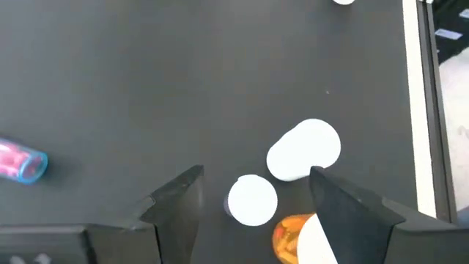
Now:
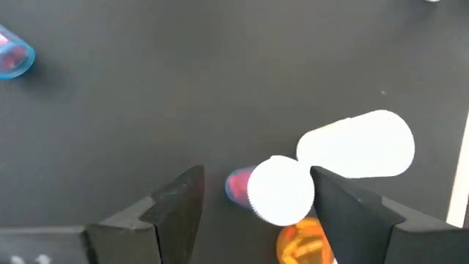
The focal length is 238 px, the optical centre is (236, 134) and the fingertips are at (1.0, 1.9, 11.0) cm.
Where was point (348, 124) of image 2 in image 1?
[290, 136]
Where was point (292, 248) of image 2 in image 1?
[284, 245]
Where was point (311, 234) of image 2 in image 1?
[296, 229]
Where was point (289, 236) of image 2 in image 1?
[280, 235]
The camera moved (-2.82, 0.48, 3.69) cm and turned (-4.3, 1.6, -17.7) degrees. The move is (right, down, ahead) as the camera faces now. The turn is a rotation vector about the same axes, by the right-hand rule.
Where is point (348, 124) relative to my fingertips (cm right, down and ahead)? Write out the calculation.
Same point in image 1: (290, 136)
Lens distortion: small
Without the rotation = (290, 136) rotated by (4.3, -1.6, 17.7) degrees = (283, 134)
Disparity in x = 283 - 348 = -65 px
Pixels from centre = 283 - 236 = 47 px
Depth = (focal length * move right - pixels from centre * move ahead) / disparity = (238 * (-2.82) - 47 * 3.69) / (-65) = (-671.16 - 173.43) / (-65) = -844.59 / (-65) = 13.0 cm
Right of the camera = (x - centre x) * depth / focal length = (348 - 236) * 13.0 / 238 = 6.1 cm
Down from the camera = (y - centre y) * depth / focal length = (124 - 134) * 13.0 / 238 = -0.5 cm
Offset = (right, down, depth) - fingertips = (6.1, -0.5, 13.0) - (1.0, 1.9, 11.0) = (5.1, -2.4, 2.0) cm
If I closed now, would that point be between the fingertips? no
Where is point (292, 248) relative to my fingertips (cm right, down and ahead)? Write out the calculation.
Same point in image 1: (284, 245)
Lens distortion: small
Without the rotation = (284, 245) rotated by (4.3, -1.6, 17.7) degrees = (244, 232)
Disparity in x = 244 - 292 = -48 px
Pixels from centre = 244 - 236 = 8 px
Depth = (focal length * move right - pixels from centre * move ahead) / disparity = (238 * (-2.82) - 8 * 3.69) / (-48) = (-671.16 - 29.52) / (-48) = -700.68 / (-48) = 14.6 cm
Right of the camera = (x - centre x) * depth / focal length = (292 - 236) * 14.6 / 238 = 3.4 cm
Down from the camera = (y - centre y) * depth / focal length = (248 - 134) * 14.6 / 238 = 7.0 cm
Offset = (right, down, depth) - fingertips = (3.4, 7.0, 14.6) - (1.0, 1.9, 11.0) = (2.4, 5.1, 3.6) cm
If I closed now, would that point be between the fingertips? no
